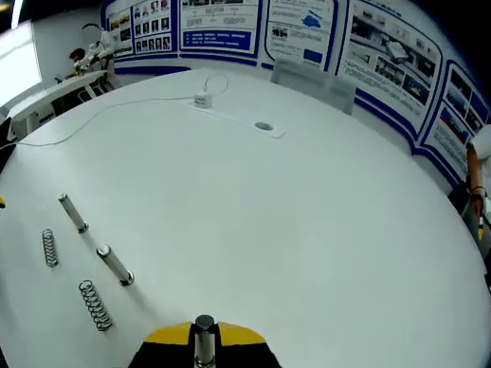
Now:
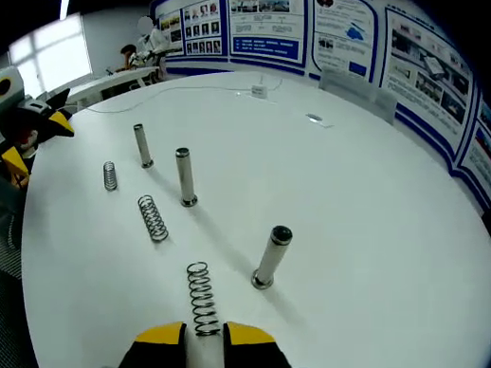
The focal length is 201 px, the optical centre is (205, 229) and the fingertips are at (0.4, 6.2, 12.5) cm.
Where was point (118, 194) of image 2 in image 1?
[61, 270]
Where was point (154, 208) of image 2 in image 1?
[95, 291]
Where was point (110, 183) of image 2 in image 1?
[51, 256]
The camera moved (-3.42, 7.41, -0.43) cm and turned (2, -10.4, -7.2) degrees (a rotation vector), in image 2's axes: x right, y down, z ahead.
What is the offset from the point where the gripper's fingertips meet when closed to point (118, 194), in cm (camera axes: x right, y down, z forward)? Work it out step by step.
Match in image 1: (61, 270)
Lens distortion: too large to triangulate
Depth by eye ≈ 21.4 cm
Right of the camera ≈ -9.9 cm
Down from the camera ≈ -4.0 cm
From the fingertips = (right, down, depth) - fingertips = (-9.9, -4.0, 21.4) - (0.4, 6.2, 12.5) = (-10.3, -10.2, 8.9) cm
Between the fingers? no
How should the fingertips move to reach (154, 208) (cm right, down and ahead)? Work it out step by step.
Match in image 1: (95, 291)
Lens distortion: too large to triangulate
Depth by eye ≈ 18.8 cm
Right of the camera = (x - centre x) * depth / focal length = (154 - 205) * 18.8 / 201 = -4.8 cm
Down from the camera = (y - centre y) * depth / focal length = (208 - 229) * 18.8 / 201 = -2.0 cm
From the fingertips = (right, down, depth) - fingertips = (-4.8, -2.0, 18.8) - (0.4, 6.2, 12.5) = (-5.2, -8.2, 6.3) cm
Between the fingers? no
